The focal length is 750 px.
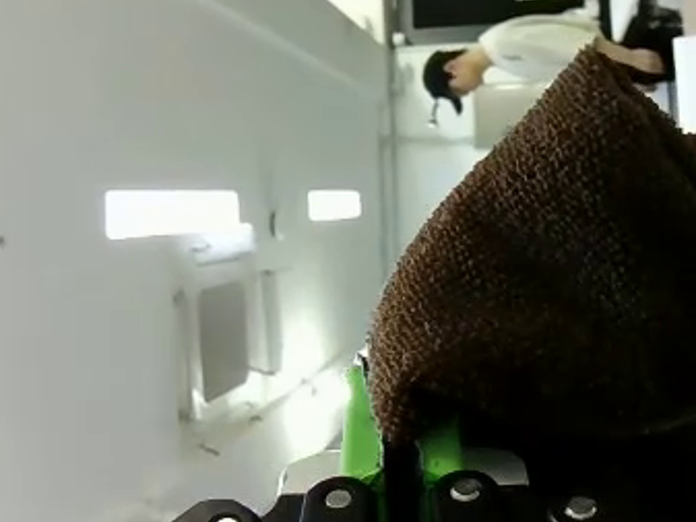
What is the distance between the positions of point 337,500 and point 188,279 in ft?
10.243

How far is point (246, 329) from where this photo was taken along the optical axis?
11.928 feet

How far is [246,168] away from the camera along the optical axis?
3.700 metres

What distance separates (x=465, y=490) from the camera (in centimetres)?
10.1

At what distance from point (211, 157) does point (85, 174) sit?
0.940m

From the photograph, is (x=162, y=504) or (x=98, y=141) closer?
(x=98, y=141)

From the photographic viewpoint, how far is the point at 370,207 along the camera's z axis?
222.43 inches

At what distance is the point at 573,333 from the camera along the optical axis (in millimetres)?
119

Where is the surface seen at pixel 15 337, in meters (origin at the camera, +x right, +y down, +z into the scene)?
(-1.002, 0.247, 2.131)

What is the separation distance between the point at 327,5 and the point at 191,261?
2455mm

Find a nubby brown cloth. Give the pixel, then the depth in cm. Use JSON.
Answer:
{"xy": [622, 234], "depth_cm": 11.9}

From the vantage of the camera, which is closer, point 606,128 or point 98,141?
point 606,128

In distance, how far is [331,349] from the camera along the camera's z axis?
474.2 cm

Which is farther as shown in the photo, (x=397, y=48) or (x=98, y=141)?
(x=397, y=48)

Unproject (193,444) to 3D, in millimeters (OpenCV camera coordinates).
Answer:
(-656, 788, 3112)

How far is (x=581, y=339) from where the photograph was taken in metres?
0.119

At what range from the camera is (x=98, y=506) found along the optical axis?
2.470m

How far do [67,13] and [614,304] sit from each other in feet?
8.512
